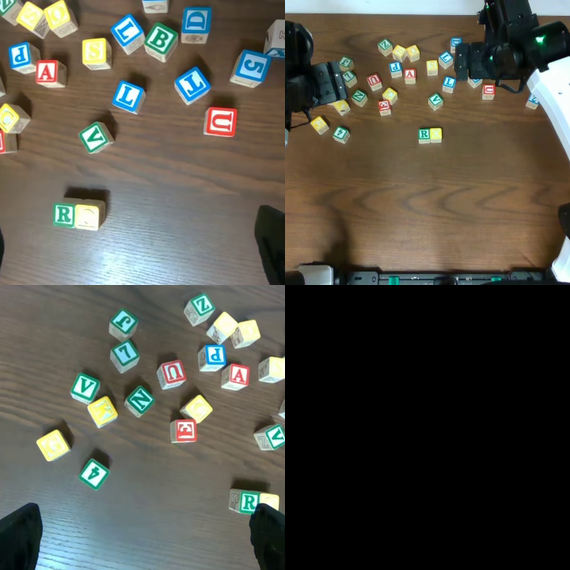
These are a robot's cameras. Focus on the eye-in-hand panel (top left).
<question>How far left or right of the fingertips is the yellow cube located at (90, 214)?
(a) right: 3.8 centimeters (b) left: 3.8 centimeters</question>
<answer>(b)</answer>
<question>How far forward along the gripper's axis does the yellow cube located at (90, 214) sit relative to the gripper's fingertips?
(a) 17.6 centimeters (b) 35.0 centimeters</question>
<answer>(a)</answer>
